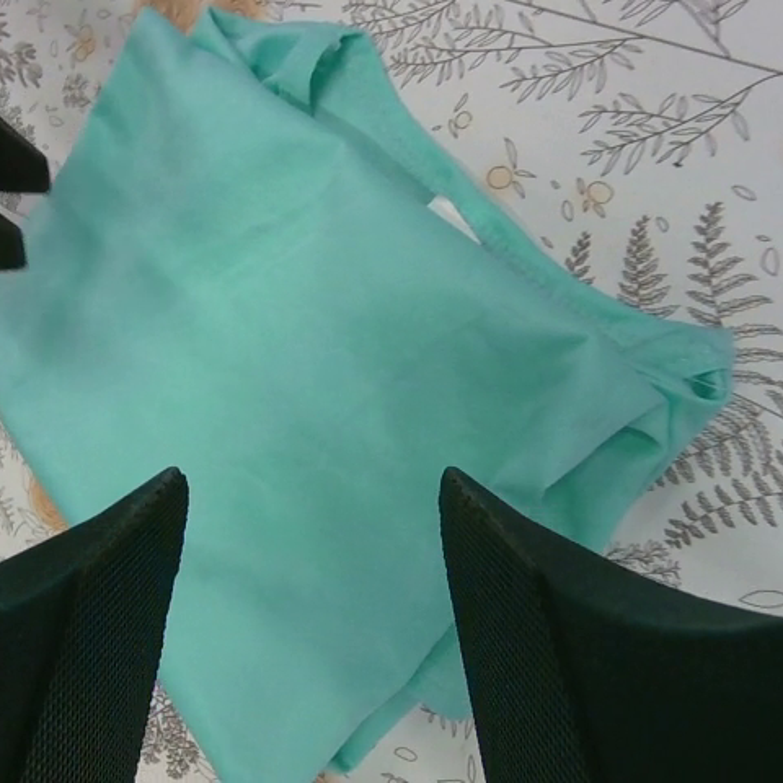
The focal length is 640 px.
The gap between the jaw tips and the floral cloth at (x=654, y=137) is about 15.8 centimetres.
